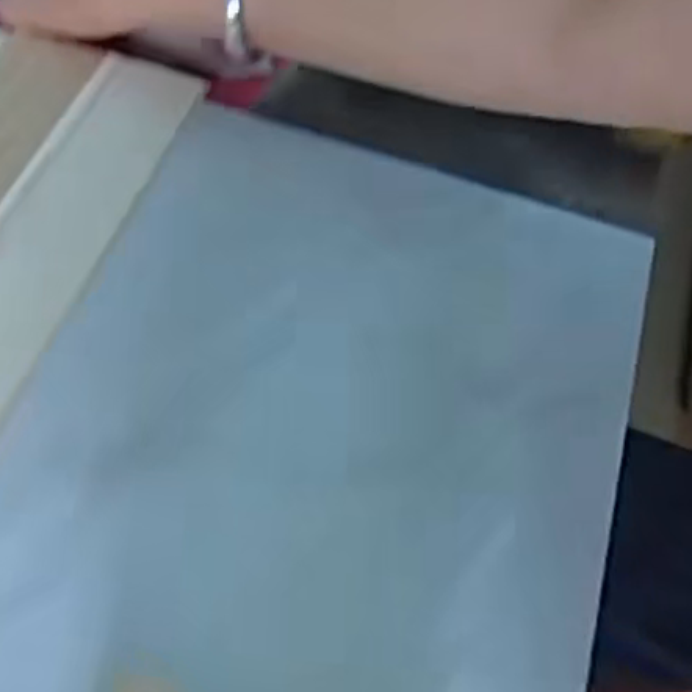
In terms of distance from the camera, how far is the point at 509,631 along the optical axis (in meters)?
0.408

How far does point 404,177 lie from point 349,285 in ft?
0.235

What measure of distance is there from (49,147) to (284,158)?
11.8 cm

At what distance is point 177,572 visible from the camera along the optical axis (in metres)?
0.396

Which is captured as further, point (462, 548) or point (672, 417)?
point (672, 417)

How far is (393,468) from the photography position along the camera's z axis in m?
0.428

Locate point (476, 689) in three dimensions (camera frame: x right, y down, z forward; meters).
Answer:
(0.045, 0.124, 0.398)

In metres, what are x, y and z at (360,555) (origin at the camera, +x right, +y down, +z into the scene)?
(0.004, 0.080, 0.413)

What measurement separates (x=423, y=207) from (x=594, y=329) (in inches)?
3.84

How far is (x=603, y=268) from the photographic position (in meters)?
0.485

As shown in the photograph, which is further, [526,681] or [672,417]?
[672,417]

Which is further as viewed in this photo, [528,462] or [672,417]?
[672,417]

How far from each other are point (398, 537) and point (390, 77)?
0.623ft

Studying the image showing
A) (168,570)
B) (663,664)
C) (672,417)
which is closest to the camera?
(168,570)

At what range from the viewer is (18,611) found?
369mm

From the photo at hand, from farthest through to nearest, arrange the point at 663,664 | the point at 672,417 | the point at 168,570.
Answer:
the point at 663,664
the point at 672,417
the point at 168,570

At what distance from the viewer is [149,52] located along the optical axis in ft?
1.720

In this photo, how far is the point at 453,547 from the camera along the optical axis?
1.372 ft

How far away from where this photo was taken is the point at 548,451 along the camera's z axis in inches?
17.09

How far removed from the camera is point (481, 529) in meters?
0.421

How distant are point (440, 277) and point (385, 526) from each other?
0.406ft

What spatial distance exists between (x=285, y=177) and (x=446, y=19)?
0.130 meters

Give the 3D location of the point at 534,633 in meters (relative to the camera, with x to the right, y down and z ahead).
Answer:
(0.068, 0.105, 0.408)
